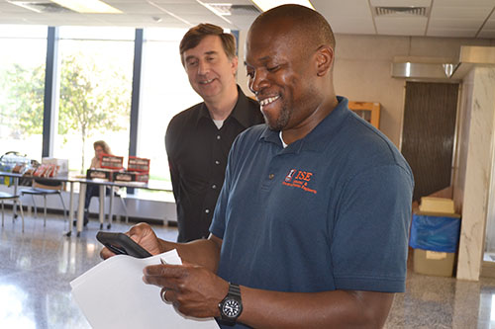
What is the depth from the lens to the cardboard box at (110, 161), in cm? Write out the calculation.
Edges: (100, 160), (123, 163)
Physical span across the view ≈ 35.5 cm
Span in pixels = √((123 - 100)² + (163 - 160)²) = 23 px
Focal length ≈ 590 px
Depth = focal length × physical span / span in pixels = 590 × 35.5 / 23 = 910.7 cm
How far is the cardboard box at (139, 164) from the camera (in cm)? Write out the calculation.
Edges: (127, 164), (149, 164)
Physical span across the view ≈ 34.1 cm
Span in pixels = 149 - 127 = 22 px
Depth = focal length × physical span / span in pixels = 590 × 34.1 / 22 = 914.5 cm
